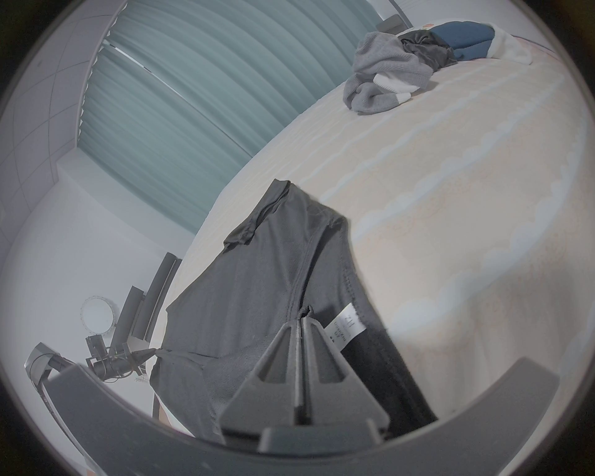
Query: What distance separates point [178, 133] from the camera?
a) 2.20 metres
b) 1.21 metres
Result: b) 1.21 metres
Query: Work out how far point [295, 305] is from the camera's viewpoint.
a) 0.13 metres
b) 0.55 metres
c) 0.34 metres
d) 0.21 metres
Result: a) 0.13 metres
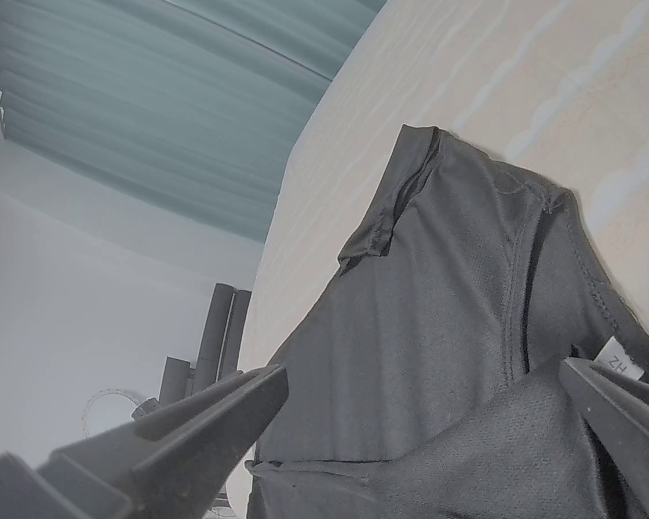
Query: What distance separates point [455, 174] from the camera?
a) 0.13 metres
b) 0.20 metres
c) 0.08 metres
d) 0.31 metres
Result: b) 0.20 metres
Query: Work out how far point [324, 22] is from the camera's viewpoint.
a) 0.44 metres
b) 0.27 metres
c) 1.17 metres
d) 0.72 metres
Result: c) 1.17 metres
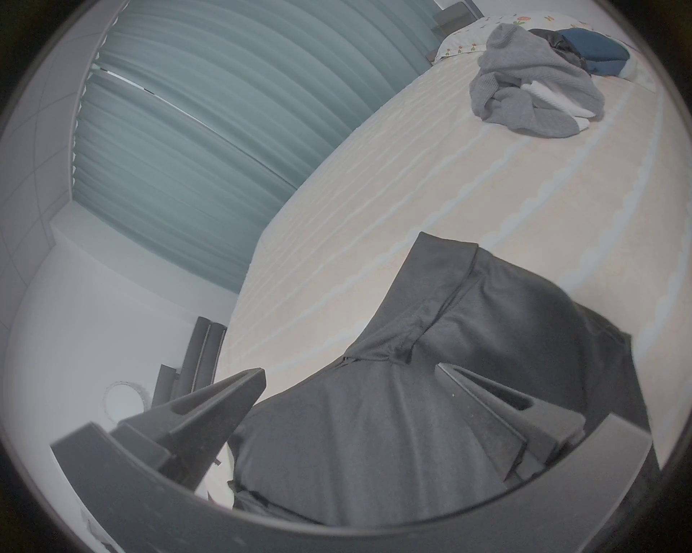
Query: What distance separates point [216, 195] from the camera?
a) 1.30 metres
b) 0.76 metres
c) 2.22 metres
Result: a) 1.30 metres
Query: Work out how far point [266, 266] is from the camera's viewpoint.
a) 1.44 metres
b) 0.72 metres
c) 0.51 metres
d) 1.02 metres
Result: b) 0.72 metres
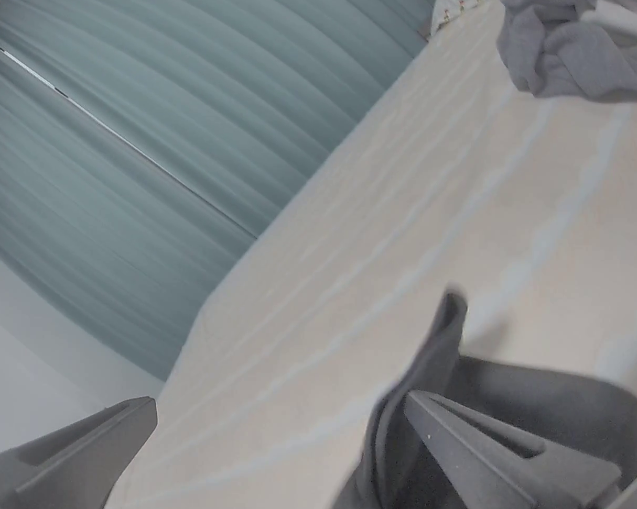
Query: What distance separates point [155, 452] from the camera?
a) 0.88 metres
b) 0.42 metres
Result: b) 0.42 metres
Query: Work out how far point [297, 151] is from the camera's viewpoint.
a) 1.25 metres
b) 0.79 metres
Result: a) 1.25 metres
